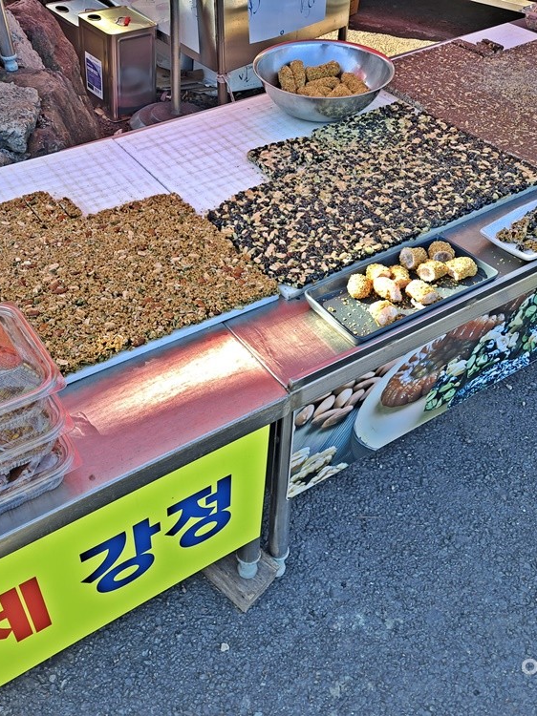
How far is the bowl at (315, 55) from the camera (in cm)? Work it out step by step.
Edges: (252, 69), (394, 69)
Actual span ≈ 33.8 cm
Span in the image = 394 - 252 = 142 px
Focal length ≈ 660 px
Depth = focal length * actual span / span in the image = 660 * 33.8 / 142 = 157.1 cm
